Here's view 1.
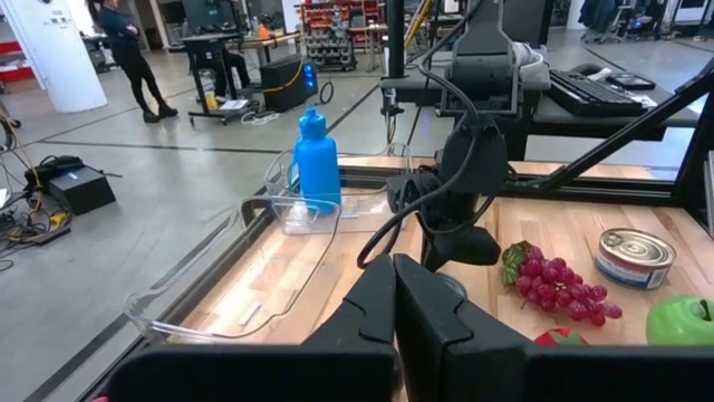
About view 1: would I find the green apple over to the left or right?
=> right
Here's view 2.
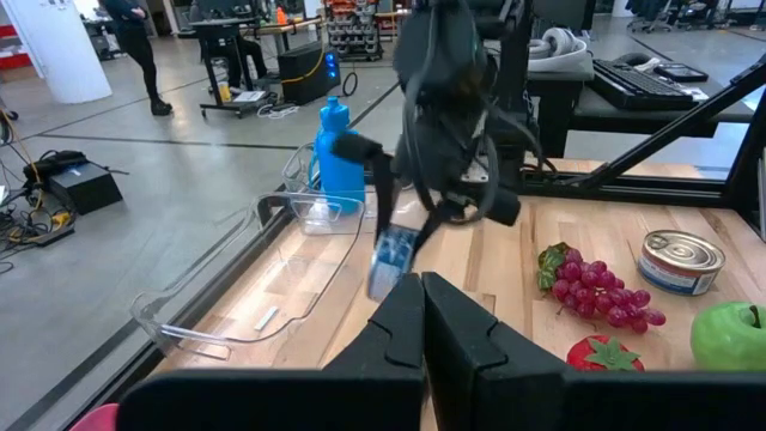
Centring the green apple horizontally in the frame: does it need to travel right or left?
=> left
